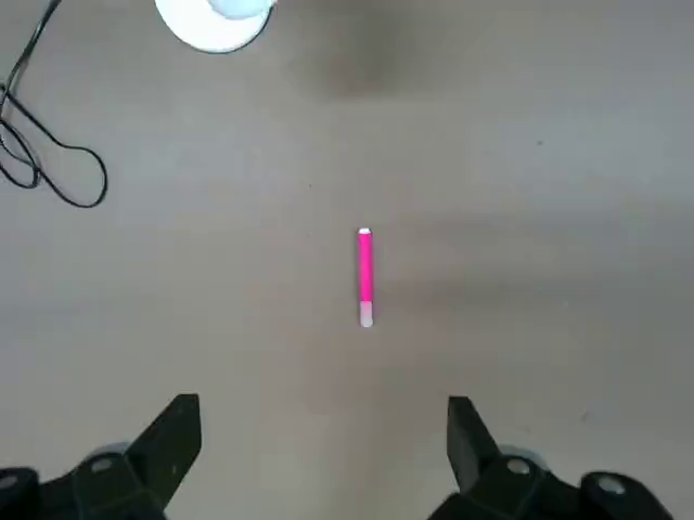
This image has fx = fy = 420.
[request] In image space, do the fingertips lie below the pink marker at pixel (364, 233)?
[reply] yes
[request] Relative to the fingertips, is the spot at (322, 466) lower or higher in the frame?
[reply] lower
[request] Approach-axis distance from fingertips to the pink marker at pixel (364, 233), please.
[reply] 404 mm
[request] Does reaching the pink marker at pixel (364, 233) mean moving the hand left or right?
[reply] right
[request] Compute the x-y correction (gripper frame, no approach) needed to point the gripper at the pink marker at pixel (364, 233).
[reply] right by 22 mm and up by 43 mm
